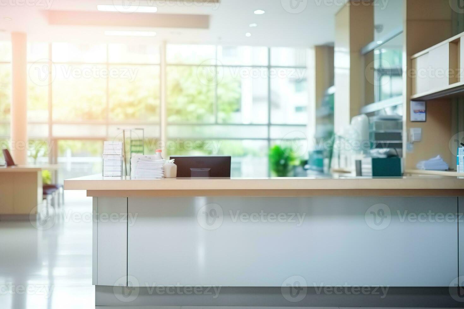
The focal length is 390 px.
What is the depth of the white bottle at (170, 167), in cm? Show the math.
Edge pixels: (170, 159), (170, 178)
Real size: about 15.5 cm
Apparent size = 178 - 159 = 19 px
Depth = focal length * real size / apparent size = 390 * 15.5 / 19 = 318.2 cm
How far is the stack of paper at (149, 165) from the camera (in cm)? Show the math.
Edge pixels: (130, 167), (163, 167)
Real size: about 26.8 cm
Apparent size = 163 - 130 = 33 px
Depth = focal length * real size / apparent size = 390 * 26.8 / 33 = 316.7 cm
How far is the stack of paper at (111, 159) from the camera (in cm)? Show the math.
Edge pixels: (112, 141), (112, 176)
Real size: about 31.0 cm
Apparent size = 176 - 141 = 35 px
Depth = focal length * real size / apparent size = 390 * 31.0 / 35 = 345.4 cm
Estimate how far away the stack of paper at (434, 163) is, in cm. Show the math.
Edge pixels: (416, 165), (448, 165)
Real size: about 38.1 cm
Apparent size = 448 - 416 = 32 px
Depth = focal length * real size / apparent size = 390 * 38.1 / 32 = 464.3 cm
